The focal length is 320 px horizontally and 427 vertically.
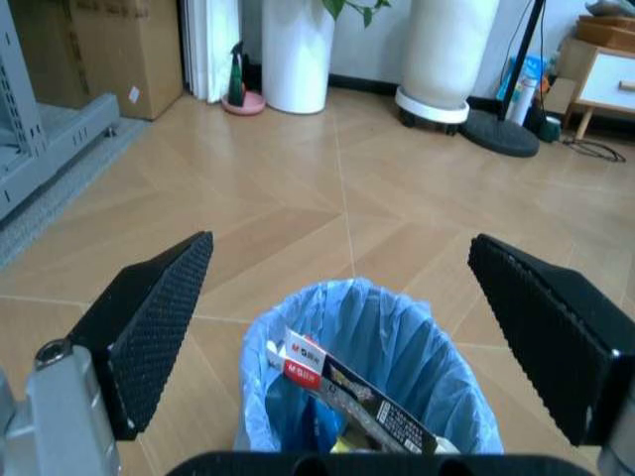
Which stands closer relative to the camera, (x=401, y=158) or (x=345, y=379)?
(x=345, y=379)

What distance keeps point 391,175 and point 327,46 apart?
2.106 ft

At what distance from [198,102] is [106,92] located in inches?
15.82

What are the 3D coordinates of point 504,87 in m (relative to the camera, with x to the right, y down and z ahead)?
(1.204, -0.724, 2.011)

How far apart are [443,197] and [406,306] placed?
0.908 meters

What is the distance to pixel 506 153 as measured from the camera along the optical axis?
5.306 ft

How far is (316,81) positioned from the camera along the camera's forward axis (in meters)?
1.615

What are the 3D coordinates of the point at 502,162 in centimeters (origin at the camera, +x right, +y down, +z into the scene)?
(91.7, -28.5, 155.1)

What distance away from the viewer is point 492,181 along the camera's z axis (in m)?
1.380

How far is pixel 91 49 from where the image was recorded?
4.091 feet

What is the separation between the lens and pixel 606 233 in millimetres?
1192

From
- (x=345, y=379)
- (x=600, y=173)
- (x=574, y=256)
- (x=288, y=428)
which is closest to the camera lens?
(x=345, y=379)

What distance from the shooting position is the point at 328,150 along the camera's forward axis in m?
1.389

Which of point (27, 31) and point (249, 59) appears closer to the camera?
point (27, 31)

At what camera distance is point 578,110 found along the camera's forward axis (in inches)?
79.71

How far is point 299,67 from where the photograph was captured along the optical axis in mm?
1550

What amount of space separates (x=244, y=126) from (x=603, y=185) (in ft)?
5.560

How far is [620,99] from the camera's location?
71.30 inches

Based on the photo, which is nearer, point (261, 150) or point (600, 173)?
point (261, 150)

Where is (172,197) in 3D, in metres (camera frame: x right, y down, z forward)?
(-0.446, -0.100, 1.002)

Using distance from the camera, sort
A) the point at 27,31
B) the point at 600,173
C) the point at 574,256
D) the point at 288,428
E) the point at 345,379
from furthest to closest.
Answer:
the point at 600,173
the point at 27,31
the point at 574,256
the point at 288,428
the point at 345,379

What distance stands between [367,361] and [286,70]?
1353 mm

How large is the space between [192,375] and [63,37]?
1245 millimetres
